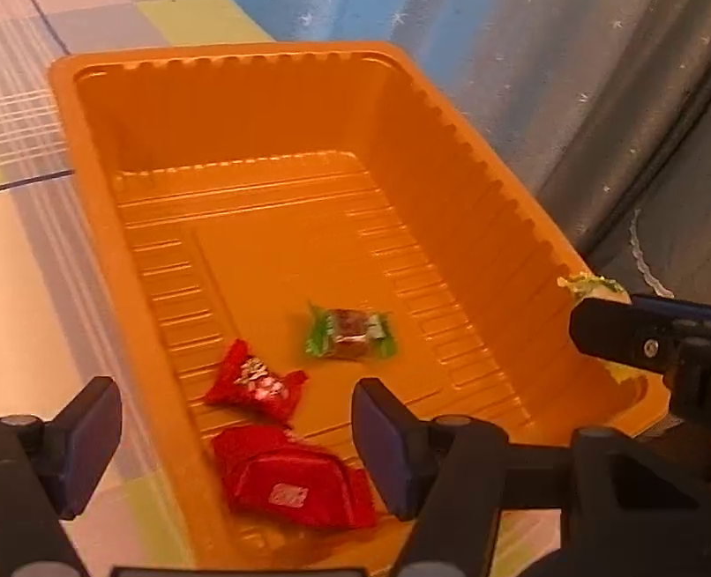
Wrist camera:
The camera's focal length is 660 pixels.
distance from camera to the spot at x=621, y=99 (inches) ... 46.9
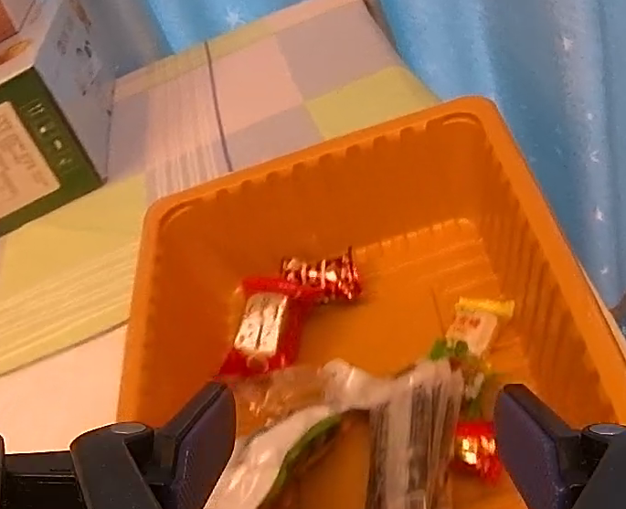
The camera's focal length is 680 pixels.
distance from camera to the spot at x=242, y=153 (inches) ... 21.6
